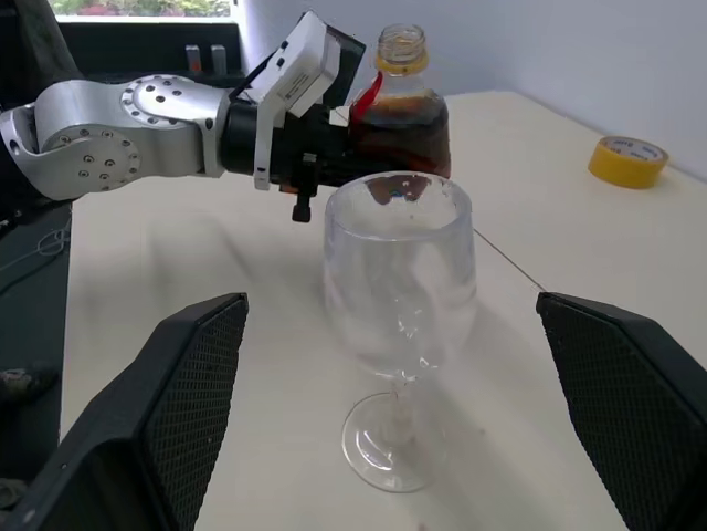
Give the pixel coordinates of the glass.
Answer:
(398, 277)

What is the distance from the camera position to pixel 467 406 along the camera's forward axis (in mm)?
292

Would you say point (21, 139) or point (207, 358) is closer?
point (207, 358)

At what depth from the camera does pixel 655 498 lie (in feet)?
0.215

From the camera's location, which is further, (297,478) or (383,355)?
(297,478)

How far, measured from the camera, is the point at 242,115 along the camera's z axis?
0.922ft

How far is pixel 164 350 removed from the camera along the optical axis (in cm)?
7.0

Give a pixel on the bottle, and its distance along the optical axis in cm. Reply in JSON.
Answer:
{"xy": [402, 112], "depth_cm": 27.0}

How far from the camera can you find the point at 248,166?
11.50 inches

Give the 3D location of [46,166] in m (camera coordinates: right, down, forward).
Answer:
(-0.181, -0.060, 0.259)

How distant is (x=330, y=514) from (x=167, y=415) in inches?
8.29

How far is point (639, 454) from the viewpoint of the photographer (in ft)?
0.225

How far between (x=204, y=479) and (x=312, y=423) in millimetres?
213

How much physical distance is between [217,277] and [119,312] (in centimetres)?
8.1

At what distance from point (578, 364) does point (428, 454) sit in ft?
0.666

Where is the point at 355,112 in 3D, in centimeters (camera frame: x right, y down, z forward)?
(0.5, -9.9, 28.0)

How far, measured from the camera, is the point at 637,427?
69mm

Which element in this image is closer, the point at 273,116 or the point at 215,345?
the point at 215,345

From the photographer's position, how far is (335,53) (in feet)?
0.828
